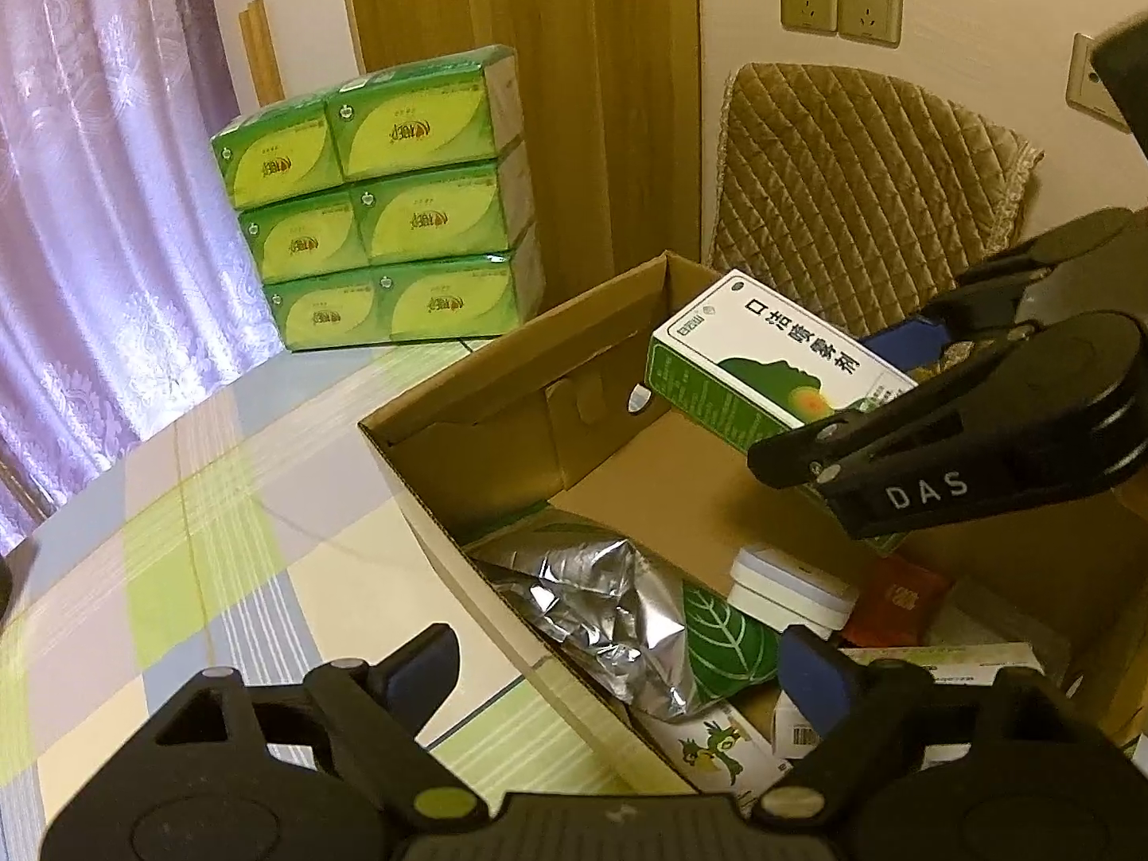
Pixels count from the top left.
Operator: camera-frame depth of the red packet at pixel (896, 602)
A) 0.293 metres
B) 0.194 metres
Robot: A
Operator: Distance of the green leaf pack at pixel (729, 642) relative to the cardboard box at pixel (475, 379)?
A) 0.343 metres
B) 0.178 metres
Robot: B
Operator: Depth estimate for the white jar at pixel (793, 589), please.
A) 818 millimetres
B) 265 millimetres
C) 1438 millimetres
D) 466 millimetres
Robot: B
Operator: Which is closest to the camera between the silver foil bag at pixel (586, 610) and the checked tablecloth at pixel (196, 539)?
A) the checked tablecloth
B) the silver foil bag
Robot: B
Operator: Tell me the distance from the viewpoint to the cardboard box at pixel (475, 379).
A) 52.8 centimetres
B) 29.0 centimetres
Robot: B
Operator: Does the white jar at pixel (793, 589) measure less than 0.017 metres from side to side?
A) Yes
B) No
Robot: B
